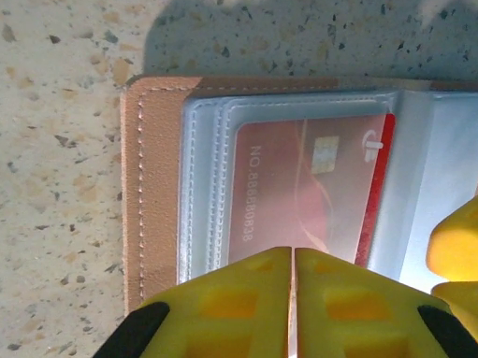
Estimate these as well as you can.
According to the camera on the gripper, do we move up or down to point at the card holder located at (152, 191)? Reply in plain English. It has to go up to point at the card holder located at (152, 191).
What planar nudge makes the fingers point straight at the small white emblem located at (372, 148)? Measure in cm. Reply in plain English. Shift it 2.5 cm to the right and 1.6 cm up.
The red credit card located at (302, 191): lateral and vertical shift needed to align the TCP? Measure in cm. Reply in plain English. 0.3 cm to the right and 1.0 cm up, then it's aligned.
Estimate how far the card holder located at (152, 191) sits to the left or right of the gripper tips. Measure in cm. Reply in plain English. Approximately 3.3 cm to the left.
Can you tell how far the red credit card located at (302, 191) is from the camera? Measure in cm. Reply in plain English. Roughly 10.5 cm from the viewpoint.
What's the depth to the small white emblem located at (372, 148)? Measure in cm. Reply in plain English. I'd estimate 11.7 cm.
